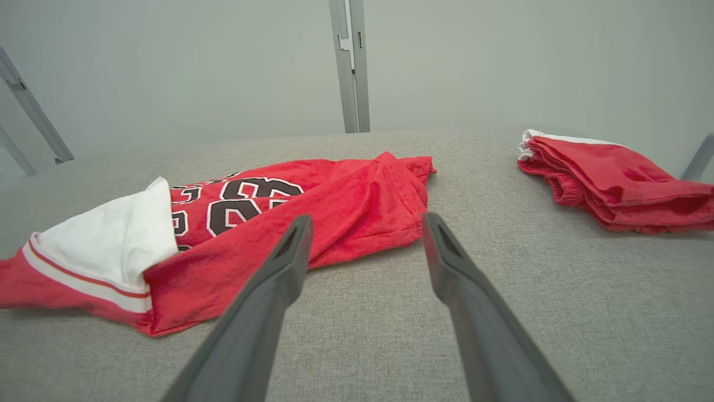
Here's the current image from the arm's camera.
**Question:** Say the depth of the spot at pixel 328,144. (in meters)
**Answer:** ~0.452m

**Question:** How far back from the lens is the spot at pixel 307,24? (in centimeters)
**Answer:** ~65.6cm

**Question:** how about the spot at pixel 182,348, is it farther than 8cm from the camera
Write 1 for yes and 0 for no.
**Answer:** 1

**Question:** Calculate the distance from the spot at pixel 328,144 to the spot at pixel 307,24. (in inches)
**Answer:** ~15.6in

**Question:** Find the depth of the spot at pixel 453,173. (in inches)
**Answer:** ~13.6in

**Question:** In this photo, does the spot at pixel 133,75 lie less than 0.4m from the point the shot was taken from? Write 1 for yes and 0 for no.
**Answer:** 0

